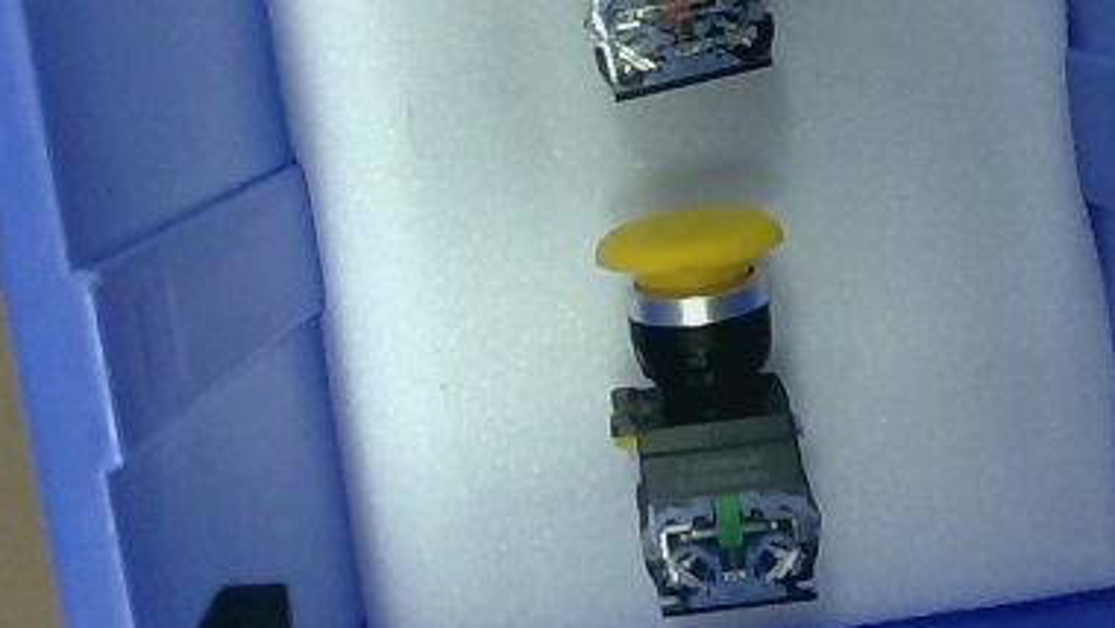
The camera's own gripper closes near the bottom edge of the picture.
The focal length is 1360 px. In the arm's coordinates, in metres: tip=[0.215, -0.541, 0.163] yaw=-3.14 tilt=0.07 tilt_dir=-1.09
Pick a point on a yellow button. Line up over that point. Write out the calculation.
Yellow button: at (699, 250)
Where the gripper would land: (698, 379)
Error right in the image: about 0.001 m
Error up in the image: about 0.027 m
Image right, in the arm's axes = (cos(yaw), sin(yaw)) = (cos(-3.14), sin(-3.14)) = (-1.000, -0.002)
Image up, in the arm's axes = (-sin(yaw), cos(yaw)) = (0.002, -1.000)
Move = error right * image right + error up * image up = 0.001 * (-1.000, -0.002) + 0.027 * (0.002, -1.000) = (-0.001, -0.027) m
New position = tip + move = (0.215, -0.541) + (-0.001, -0.027) = (0.214, -0.568) m
Distance to move = sqrt((-0.001)^2 + (-0.027)^2) = 0.027 m
Lined up before the move (within 0.02 m)? 0.027 >= 0.02, so no
